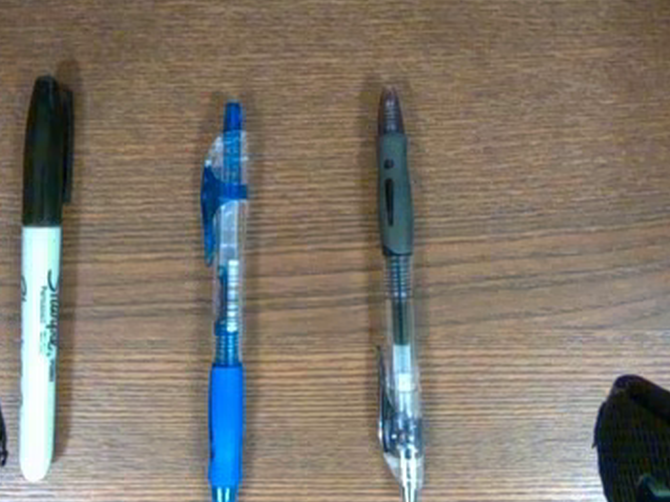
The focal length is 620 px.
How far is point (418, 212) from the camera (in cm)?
21.6
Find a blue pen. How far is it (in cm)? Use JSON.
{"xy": [224, 174], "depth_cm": 20.8}
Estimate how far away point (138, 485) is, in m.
0.215
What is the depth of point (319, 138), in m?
0.217
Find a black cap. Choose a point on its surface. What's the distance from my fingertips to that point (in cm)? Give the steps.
Where the fingertips would meet: at (302, 411), depth ≈ 9.5 cm
Black cap: at (50, 111), depth ≈ 20.7 cm
Forward = object depth − fingertip depth = 20.7 − 9.5 = 11.2 cm
Right of the fingertips ≈ -8.5 cm
Down from the fingertips ≈ -6.1 cm
Straight-line distance = √(forward² + right² + down²) = √(11.2² + (-8.5)² + (-6.1)²) = 15.3 cm
